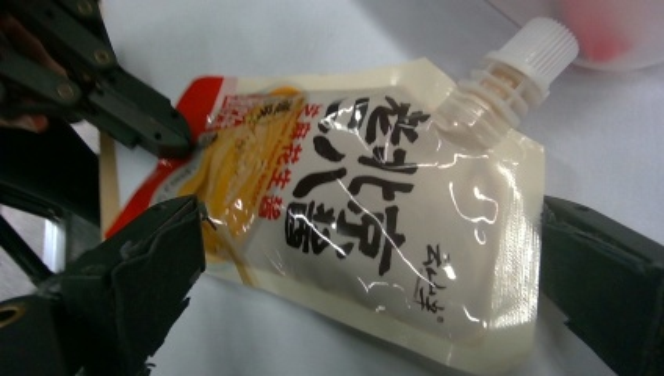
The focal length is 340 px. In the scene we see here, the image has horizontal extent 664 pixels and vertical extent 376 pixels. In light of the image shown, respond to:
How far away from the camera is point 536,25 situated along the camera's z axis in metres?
0.099

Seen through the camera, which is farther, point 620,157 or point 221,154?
point 221,154

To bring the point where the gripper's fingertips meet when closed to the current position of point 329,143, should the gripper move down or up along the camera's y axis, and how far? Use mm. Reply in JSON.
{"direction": "up", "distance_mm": 21}

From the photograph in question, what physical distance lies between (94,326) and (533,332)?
0.300ft

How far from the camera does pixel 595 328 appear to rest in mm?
66

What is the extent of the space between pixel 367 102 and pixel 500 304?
75 mm

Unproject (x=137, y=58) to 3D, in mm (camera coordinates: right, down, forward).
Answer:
(-120, -80, 209)

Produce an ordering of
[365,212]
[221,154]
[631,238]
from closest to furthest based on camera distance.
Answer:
[631,238] < [365,212] < [221,154]

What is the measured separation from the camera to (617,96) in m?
0.105

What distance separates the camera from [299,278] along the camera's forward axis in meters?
0.109

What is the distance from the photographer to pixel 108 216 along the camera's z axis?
16.5 centimetres

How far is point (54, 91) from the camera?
12.9 centimetres

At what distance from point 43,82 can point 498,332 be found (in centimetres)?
17.4

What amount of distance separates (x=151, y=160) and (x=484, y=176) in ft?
0.496

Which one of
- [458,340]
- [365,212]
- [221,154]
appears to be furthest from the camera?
[221,154]

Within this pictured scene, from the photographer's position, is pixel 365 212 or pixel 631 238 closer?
pixel 631 238

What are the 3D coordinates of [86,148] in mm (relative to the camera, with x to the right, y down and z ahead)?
(-238, -38, 329)

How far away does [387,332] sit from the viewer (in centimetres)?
9.4

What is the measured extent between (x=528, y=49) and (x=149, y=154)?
16.6cm

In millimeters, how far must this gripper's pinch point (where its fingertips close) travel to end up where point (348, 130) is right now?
26

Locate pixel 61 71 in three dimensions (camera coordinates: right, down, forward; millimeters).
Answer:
(-119, -51, 149)

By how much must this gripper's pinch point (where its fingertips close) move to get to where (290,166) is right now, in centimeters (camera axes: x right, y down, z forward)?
(-2.3, -1.3, 0.2)

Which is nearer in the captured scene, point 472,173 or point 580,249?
point 580,249

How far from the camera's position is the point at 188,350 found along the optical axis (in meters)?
0.121

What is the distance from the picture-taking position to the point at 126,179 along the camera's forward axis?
16.9cm

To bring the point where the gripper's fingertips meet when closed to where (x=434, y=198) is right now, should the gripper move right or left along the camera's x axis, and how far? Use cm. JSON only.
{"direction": "right", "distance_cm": 2.2}

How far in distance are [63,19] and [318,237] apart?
0.140m
